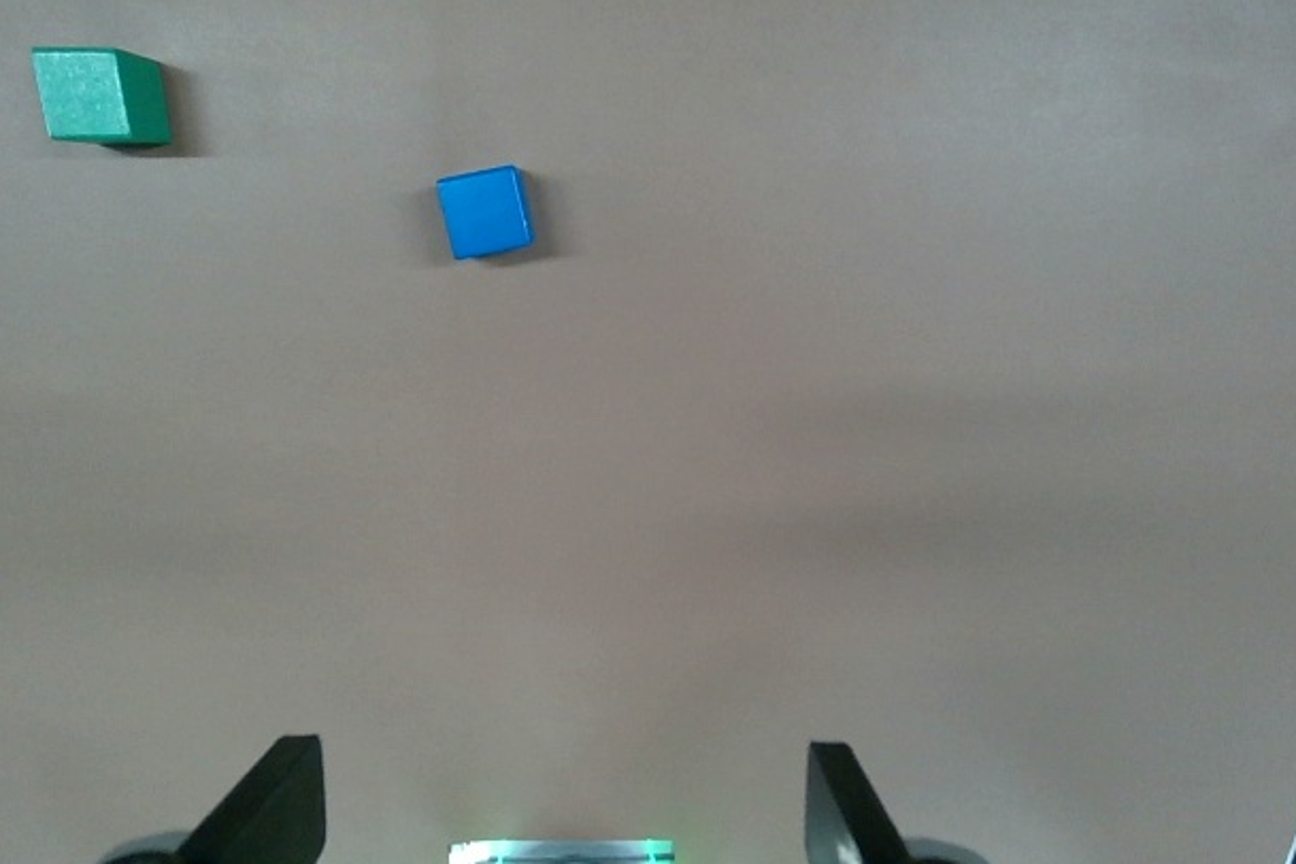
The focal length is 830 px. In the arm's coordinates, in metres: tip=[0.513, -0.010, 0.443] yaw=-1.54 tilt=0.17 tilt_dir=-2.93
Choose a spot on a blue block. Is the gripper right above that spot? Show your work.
Blue block: pixel (488, 222)
Going straight down, the gripper lands at: (588, 373)
Gap right in the picture ~ -0.060 m
Gap up in the picture ~ 0.105 m
Picture right, in the arm's axes = (cos(yaw), sin(yaw)) = (cos(-1.54), sin(-1.54)) = (0.031, -1.000)
Picture up, in the arm's axes = (-sin(yaw), cos(yaw)) = (1.000, 0.031)
Move = gap right * picture right + gap up * picture up = -0.060 * (0.031, -1.000) + 0.105 * (1.000, 0.031) = (0.103, 0.063) m
Target = tip + move = (0.513, -0.010) + (0.103, 0.063) = (0.616, 0.053) m
Length of the move = sqrt(0.103**2 + 0.063**2) = 0.121 m
Lined up (within 0.02 m)? 0.121 >= 0.02, so no
